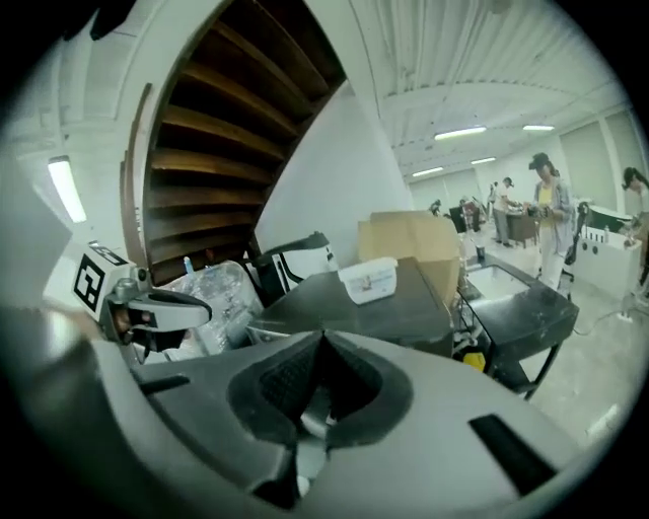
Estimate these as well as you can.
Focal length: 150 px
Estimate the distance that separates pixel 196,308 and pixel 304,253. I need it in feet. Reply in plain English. Roughly 3 feet.
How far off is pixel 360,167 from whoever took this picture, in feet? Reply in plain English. Somewhere near 4 feet.
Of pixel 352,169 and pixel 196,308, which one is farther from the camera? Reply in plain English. Pixel 352,169 is more distant.
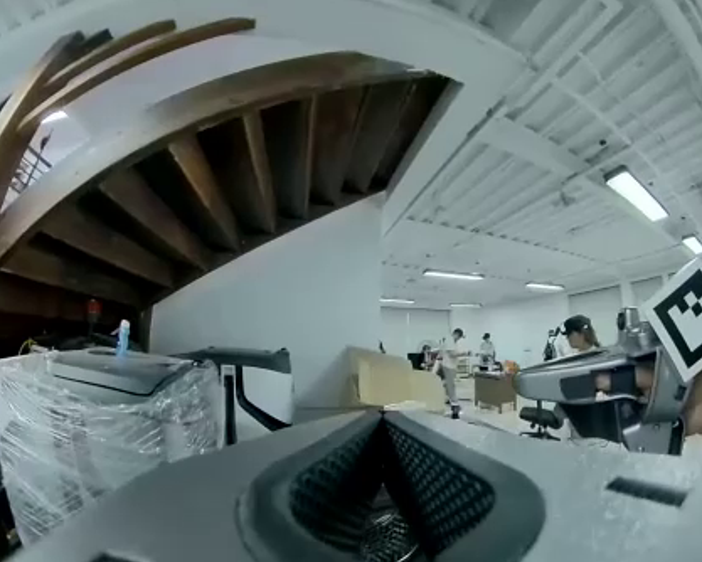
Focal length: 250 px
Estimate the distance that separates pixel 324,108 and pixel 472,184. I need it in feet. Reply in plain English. Roughly 5 feet.
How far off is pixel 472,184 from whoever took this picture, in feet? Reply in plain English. Somewhere near 7 feet.
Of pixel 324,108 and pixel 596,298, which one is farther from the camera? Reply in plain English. Pixel 596,298 is more distant.
